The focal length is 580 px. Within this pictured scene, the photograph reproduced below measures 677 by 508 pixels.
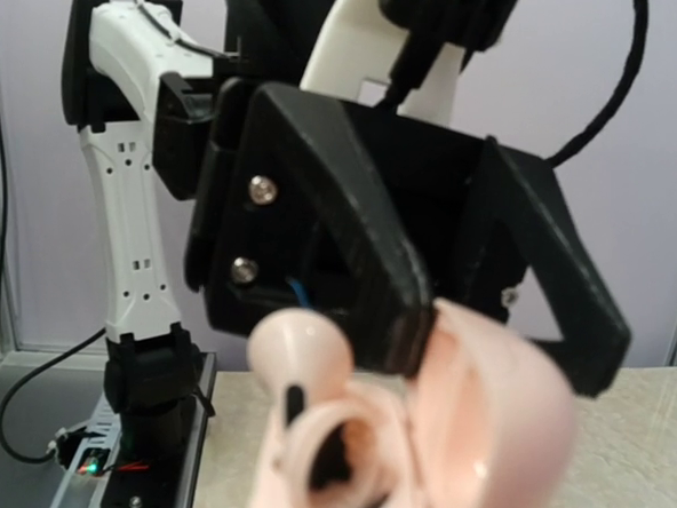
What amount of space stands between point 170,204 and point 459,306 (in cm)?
62.3

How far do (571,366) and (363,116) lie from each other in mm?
82

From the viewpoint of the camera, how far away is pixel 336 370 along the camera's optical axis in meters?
0.105

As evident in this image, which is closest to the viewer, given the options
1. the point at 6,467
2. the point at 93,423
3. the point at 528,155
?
the point at 528,155

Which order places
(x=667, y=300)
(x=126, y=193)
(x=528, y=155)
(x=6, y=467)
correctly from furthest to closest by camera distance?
(x=667, y=300) > (x=6, y=467) > (x=126, y=193) > (x=528, y=155)

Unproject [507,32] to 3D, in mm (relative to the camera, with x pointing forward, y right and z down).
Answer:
(683, 209, -274)

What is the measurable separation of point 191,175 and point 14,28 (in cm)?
53.5

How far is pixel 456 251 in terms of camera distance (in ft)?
0.569

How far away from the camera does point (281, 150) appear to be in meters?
0.129

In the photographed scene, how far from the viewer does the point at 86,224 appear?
28.38 inches

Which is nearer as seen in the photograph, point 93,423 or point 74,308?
point 93,423

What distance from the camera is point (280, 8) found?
215 millimetres

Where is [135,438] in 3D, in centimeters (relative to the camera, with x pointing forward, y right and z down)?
(54.6, -20.2, 18.3)

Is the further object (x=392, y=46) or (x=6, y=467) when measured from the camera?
(x=6, y=467)

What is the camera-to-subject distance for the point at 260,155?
0.449 feet

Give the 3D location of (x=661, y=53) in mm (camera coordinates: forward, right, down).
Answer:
(710, 438, -272)

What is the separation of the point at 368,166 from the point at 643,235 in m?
0.806

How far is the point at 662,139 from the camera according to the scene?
0.752 meters

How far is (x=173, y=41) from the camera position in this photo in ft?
1.220

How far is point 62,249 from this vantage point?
2.388 feet

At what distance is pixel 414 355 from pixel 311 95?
7.5 centimetres

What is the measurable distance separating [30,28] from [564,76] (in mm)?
669
